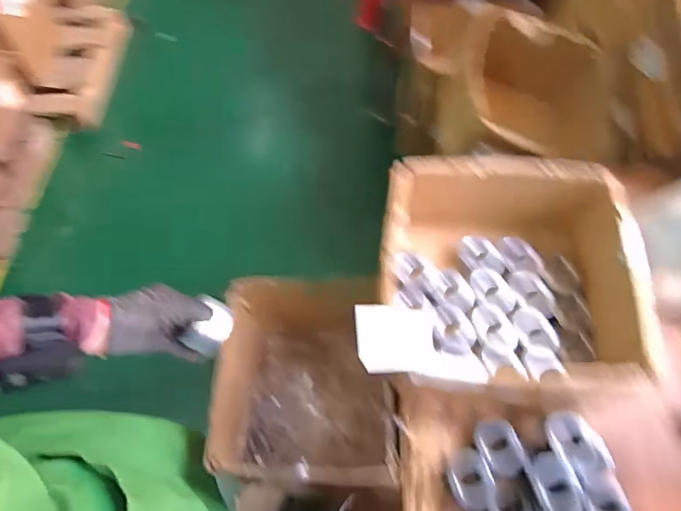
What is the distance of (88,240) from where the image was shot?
6.100ft

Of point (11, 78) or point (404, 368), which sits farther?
point (11, 78)

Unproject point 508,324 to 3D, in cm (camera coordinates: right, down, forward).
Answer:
(26.1, 10.6, 75.9)

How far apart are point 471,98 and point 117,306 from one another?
3.102 feet

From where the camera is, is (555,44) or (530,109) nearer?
(555,44)

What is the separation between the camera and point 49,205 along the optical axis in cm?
178.9

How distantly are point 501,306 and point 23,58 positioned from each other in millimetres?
1774

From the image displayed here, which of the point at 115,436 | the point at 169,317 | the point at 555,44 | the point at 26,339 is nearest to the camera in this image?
the point at 26,339

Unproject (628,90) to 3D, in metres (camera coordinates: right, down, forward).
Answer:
(0.623, -0.355, 1.059)

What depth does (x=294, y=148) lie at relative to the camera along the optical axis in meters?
2.21

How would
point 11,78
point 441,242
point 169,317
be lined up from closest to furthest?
point 169,317, point 441,242, point 11,78

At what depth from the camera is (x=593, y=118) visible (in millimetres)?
1141

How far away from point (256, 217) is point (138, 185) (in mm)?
487

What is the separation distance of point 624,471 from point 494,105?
34.81 inches

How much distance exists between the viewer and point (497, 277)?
78.8cm

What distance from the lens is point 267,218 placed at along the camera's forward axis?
2137 millimetres

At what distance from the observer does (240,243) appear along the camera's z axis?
2064 mm

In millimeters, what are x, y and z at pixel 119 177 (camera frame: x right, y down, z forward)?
(-872, -308, 1937)

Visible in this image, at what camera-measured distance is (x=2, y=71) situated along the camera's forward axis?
1662mm

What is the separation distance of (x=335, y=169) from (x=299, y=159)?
0.17 metres

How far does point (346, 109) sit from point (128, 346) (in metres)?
1.86

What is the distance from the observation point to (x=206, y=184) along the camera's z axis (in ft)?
6.80

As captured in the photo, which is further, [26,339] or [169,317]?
[169,317]
